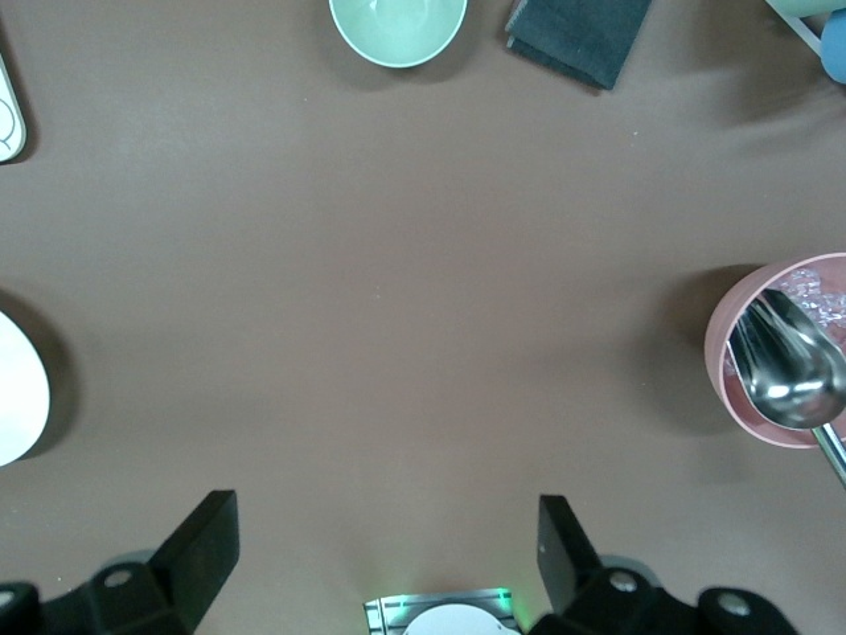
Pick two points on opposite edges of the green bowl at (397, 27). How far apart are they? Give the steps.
Actual size ≈ 10.3 cm
Edge pixels: (341, 34), (455, 34)
Apparent size = 455 - 341 = 114 px
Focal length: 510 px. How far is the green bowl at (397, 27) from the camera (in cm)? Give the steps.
Depth = focal length · actual size / apparent size = 510 · 10.3 / 114 = 46.1 cm
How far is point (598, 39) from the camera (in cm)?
47.3
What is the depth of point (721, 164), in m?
0.52
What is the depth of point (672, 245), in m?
0.54
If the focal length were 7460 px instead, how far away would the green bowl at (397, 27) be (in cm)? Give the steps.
Depth = focal length · actual size / apparent size = 7460 · 10.3 / 114 = 674.0 cm
